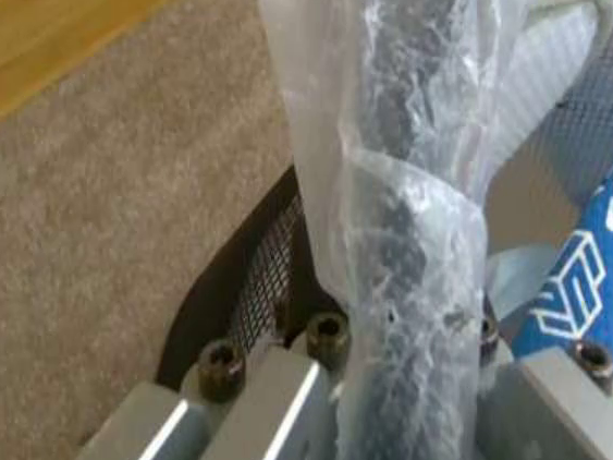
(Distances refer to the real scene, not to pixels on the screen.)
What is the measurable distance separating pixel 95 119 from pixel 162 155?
0.058 metres

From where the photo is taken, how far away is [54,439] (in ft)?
1.146

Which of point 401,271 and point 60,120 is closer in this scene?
point 401,271

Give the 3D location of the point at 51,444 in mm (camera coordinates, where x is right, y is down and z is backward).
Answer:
(-164, 103, -347)

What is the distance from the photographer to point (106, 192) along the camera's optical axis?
42.0cm

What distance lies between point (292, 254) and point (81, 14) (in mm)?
366

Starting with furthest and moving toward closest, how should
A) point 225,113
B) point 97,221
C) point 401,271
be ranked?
1. point 225,113
2. point 97,221
3. point 401,271

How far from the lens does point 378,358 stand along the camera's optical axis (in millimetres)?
94

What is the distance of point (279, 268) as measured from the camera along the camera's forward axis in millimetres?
133

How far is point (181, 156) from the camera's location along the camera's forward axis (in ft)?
1.479

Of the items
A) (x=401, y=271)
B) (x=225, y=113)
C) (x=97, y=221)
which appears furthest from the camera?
(x=225, y=113)

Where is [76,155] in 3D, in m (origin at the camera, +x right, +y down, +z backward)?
(-0.181, -0.044, -0.421)

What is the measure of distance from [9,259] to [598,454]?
0.397 metres

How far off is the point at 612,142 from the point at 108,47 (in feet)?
1.325

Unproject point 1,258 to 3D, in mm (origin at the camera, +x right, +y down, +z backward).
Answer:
(-215, 15, -379)

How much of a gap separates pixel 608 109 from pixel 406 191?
0.129 metres

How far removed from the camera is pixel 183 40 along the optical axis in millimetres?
489

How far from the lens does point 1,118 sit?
0.413 m

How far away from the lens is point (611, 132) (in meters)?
0.188

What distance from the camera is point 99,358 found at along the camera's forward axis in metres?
0.376

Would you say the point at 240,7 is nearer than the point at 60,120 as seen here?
No

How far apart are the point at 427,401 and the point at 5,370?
1.135 ft
